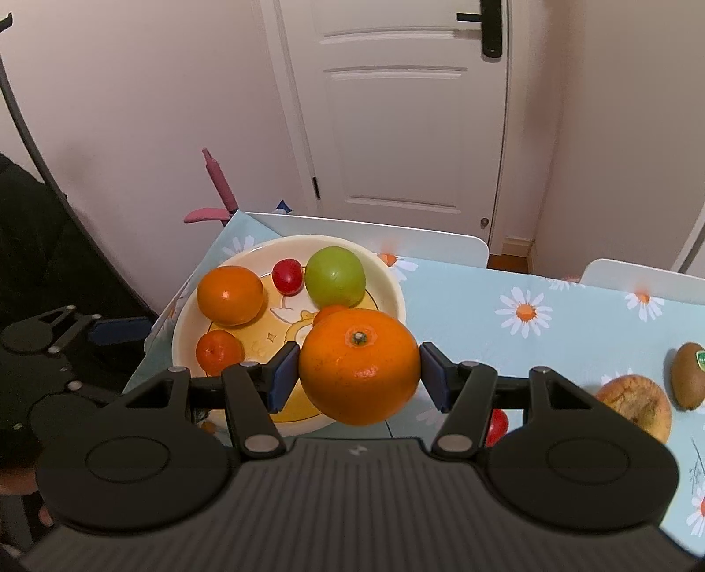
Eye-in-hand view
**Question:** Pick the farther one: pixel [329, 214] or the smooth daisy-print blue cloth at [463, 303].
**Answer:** pixel [329, 214]

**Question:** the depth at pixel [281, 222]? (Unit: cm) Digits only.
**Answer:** 35.1

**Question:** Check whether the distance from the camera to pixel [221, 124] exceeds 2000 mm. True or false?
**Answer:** false

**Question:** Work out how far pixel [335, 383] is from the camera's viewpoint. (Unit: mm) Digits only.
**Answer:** 115

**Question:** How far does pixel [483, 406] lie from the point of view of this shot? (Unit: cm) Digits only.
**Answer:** 7.0

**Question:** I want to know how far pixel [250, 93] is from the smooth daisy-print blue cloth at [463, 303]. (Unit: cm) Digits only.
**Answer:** 102.5

